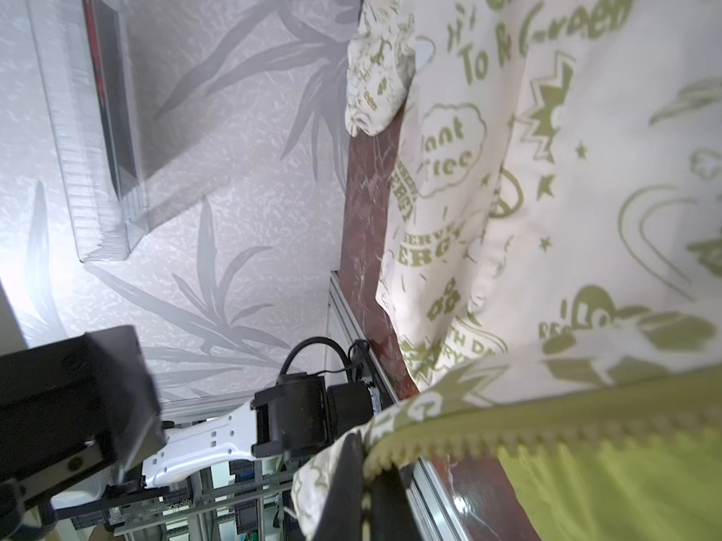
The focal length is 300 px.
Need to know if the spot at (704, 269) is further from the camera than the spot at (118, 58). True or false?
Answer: False
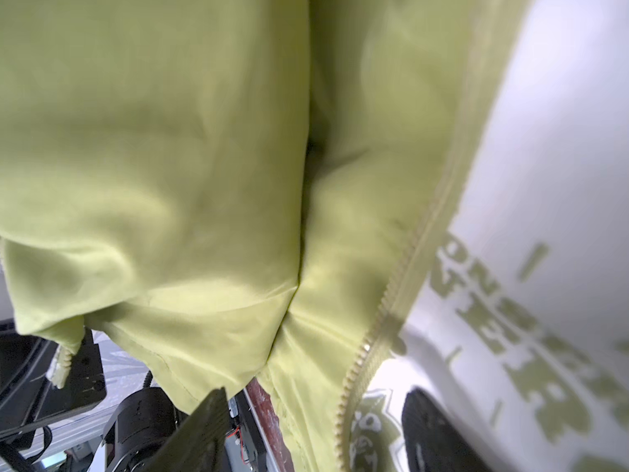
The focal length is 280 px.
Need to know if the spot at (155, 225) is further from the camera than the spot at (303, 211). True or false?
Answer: False
